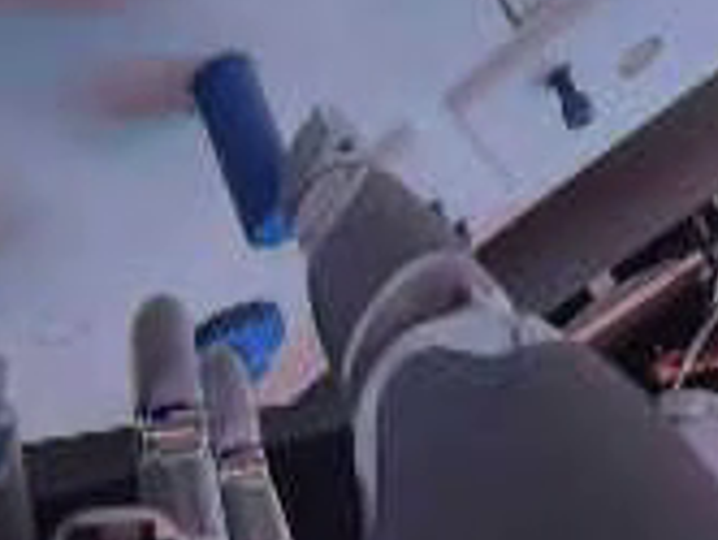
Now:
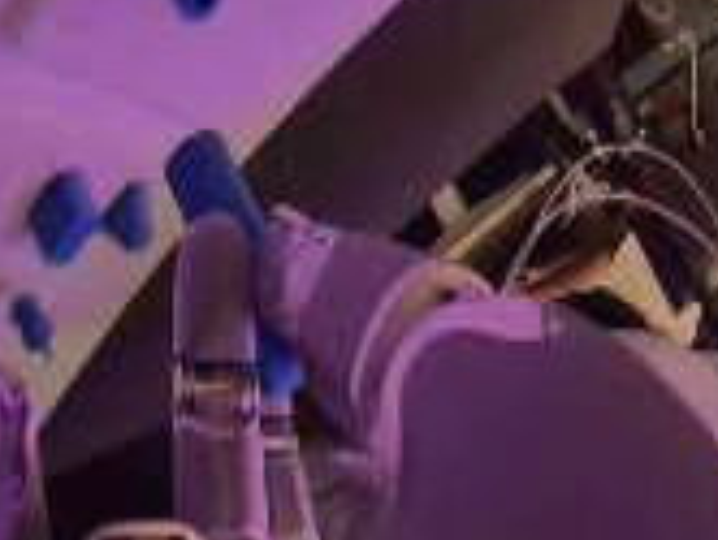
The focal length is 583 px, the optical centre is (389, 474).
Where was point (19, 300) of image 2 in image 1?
hidden
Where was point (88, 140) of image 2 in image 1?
[454, 187]
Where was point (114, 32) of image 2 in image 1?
[504, 121]
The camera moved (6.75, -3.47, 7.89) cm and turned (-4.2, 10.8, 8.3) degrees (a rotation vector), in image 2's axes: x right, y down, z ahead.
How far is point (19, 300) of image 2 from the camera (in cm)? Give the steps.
Same point in image 1: hidden, so can't triangulate
Depth: about 20.1 cm
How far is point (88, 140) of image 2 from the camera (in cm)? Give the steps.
Same point in image 1: (454, 187)
Lens distortion: too large to triangulate
Depth: about 17.1 cm
